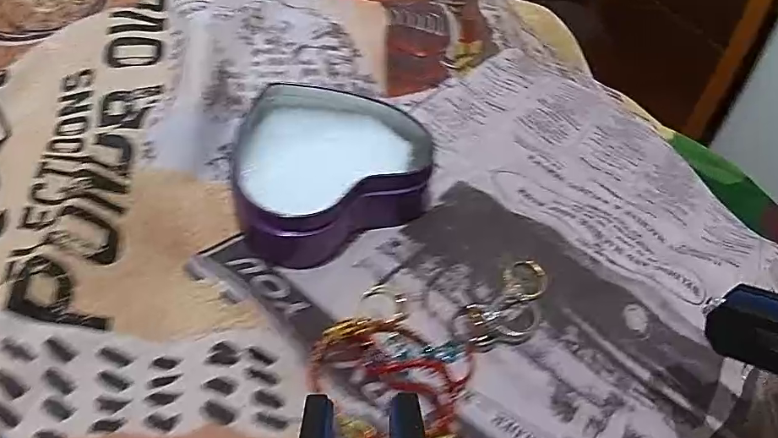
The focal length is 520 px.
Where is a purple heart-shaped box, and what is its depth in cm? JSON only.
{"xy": [323, 164], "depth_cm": 24.1}
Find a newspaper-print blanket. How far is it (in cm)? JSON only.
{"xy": [42, 343], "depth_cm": 15.2}
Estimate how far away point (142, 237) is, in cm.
20.9
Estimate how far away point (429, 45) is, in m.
0.36
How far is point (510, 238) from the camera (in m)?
0.25
